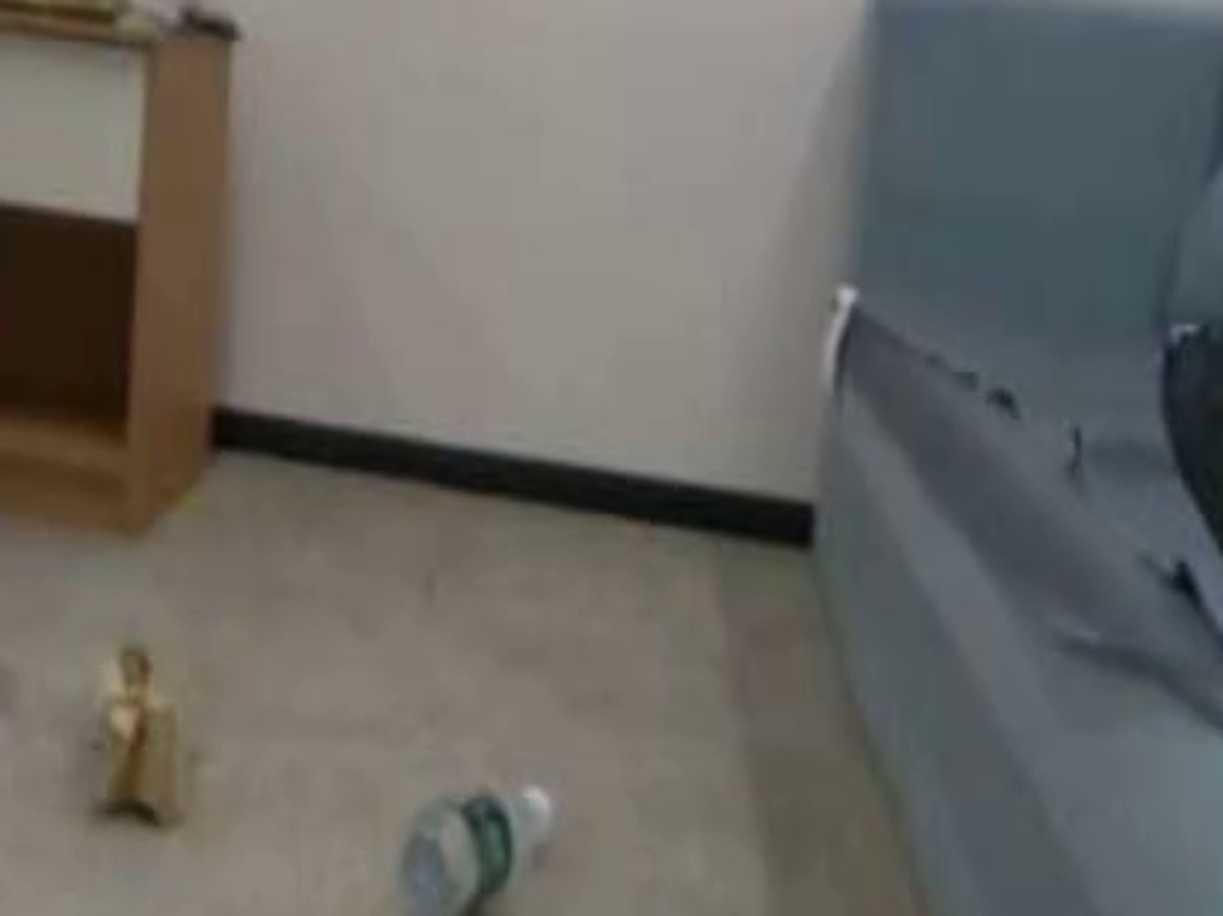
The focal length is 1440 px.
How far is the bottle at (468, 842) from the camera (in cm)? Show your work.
Physical size ~ 7.7 cm
Opposite edges: (431, 805), (508, 882)
Size in pixels = sqrt((508 - 431)**2 + (882 - 805)**2) = 109 px
Depth = focal length * physical size / size in pixels = 1440 * 7.7 / 109 = 101.7 cm
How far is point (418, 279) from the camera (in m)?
2.006
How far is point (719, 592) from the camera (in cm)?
178.0
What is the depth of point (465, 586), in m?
1.691
